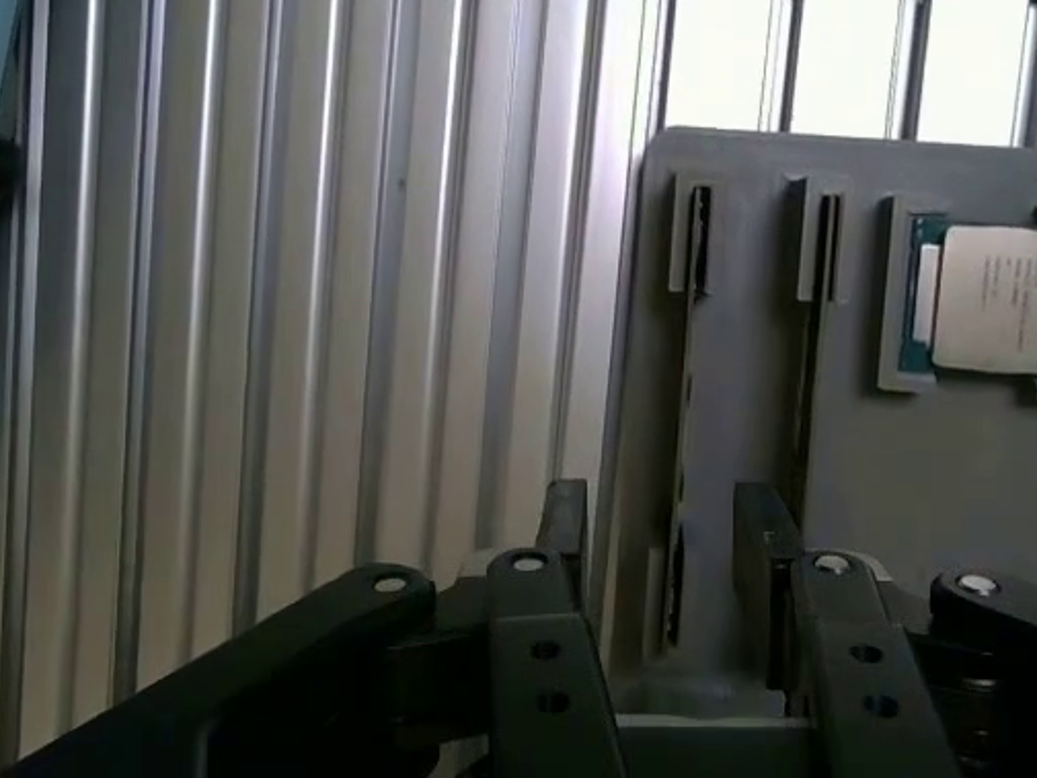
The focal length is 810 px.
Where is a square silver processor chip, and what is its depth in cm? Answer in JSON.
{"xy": [1005, 276], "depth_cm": 23.1}
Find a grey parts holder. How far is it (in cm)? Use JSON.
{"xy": [758, 327], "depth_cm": 24.9}
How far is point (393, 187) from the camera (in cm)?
25.9
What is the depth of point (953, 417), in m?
0.247
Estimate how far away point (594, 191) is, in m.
0.255
